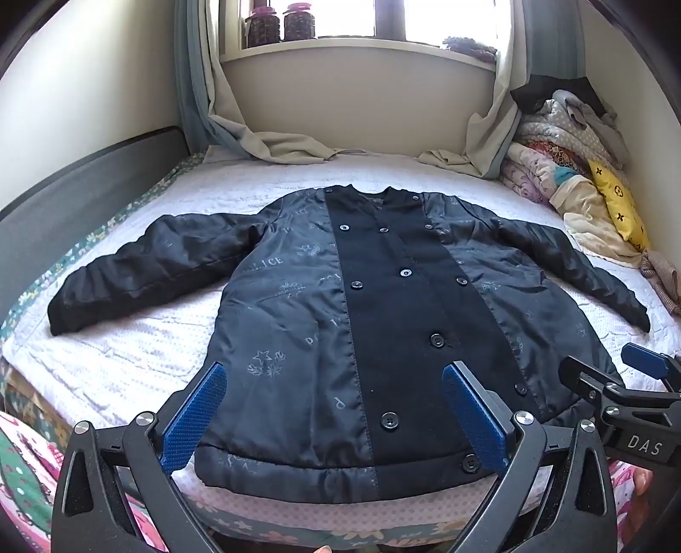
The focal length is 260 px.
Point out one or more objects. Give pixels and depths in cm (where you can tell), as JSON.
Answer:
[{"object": "dark headboard", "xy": [85, 187]}, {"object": "dark navy buttoned jacket", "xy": [362, 323], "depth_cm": 25.7}, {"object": "white quilted bed cover", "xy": [128, 357], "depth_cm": 23.1}, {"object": "yellow pillow", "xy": [617, 200]}]

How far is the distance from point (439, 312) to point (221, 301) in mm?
240

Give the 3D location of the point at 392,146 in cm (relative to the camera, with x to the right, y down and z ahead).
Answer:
(25.5, -61.2, 98.3)

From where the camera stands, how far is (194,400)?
0.08 metres

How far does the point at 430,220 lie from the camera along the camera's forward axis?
44.2 centimetres

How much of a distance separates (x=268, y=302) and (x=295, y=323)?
39 mm

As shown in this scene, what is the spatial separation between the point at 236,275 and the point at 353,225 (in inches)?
8.94

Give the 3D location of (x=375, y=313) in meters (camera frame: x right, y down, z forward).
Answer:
(0.044, 0.025, 0.270)

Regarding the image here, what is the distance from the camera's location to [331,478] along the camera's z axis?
0.479ft

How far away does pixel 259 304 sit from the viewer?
0.26 m

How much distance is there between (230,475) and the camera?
0.13 m

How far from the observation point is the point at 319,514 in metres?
0.14

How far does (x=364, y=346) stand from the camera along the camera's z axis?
236 millimetres

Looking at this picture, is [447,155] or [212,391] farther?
[447,155]

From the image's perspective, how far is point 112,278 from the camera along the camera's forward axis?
0.916 feet

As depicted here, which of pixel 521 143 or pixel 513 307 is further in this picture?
pixel 521 143

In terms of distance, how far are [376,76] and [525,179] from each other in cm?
69.6

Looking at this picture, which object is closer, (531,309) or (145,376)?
(145,376)
